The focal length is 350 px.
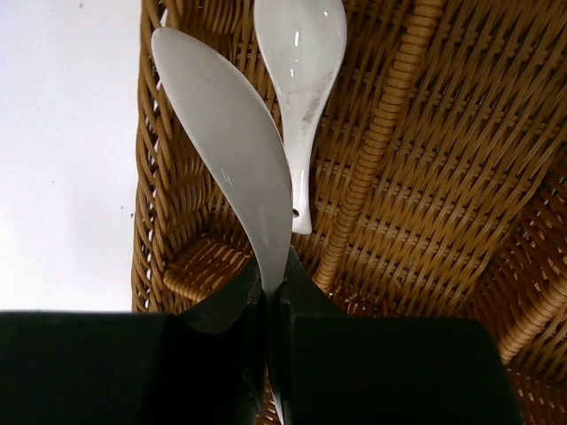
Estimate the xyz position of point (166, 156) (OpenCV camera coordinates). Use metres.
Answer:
(-0.059, -0.025, 0.164)

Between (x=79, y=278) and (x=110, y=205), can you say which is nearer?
(x=110, y=205)

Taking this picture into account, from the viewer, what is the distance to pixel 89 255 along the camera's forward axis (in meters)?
0.31

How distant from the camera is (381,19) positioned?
0.16 m

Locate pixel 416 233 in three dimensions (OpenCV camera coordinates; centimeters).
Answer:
(7.1, 1.3, 19.7)

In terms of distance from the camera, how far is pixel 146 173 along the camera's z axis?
0.554 feet

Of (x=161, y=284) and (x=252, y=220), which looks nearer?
(x=252, y=220)

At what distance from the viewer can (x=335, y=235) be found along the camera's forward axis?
6.01 inches

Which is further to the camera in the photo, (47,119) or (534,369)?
(47,119)

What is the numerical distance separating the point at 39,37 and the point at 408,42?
0.25 m

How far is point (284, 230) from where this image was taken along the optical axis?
0.10 meters

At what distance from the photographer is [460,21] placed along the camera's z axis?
0.484ft

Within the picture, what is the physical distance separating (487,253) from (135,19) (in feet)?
0.79

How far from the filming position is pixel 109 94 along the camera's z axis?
0.759 feet

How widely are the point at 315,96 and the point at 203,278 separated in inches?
4.70

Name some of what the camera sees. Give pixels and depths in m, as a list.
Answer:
- wicker tray (425,222): 0.190 m
- held spoon (235,150): 0.090 m

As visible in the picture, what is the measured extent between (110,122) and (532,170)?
0.26 m

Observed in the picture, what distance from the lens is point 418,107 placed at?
0.17 metres
